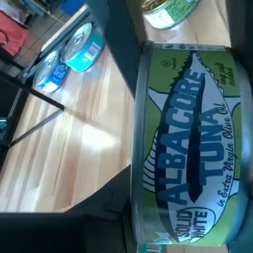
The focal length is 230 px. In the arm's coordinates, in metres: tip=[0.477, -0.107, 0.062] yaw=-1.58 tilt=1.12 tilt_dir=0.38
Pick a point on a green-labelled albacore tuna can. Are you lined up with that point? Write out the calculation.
Green-labelled albacore tuna can: at (192, 137)
Spot straight below the gripper: (234, 202)
Gap right in the picture ≈ 0.028 m, ignoring height (the point only appears left of the landing spot because of the viewpoint)
Gap up in the picture ≈ -0.015 m, ignoring height (the point only appears above the landing spot because of the viewpoint)
Picture right, in the arm's axes = (cos(yaw), sin(yaw)) = (cos(-1.58), sin(-1.58)) = (-0.009, -1.000)
Picture up, in the arm's axes = (-sin(yaw), cos(yaw)) = (1.000, -0.009)
Move = gap right × picture right + gap up × picture up = 0.028 × (-0.009, -1.000) + (-0.015) × (1.000, -0.009) = (-0.015, -0.028) m
Target = tip + move = (0.477, -0.107) + (-0.015, -0.028) = (0.462, -0.135) m
Length of the move = √((-0.015)² + (-0.028)²) = 0.032 m
Lined up (within 0.02 m)? 0.032 ≥ 0.02, so no
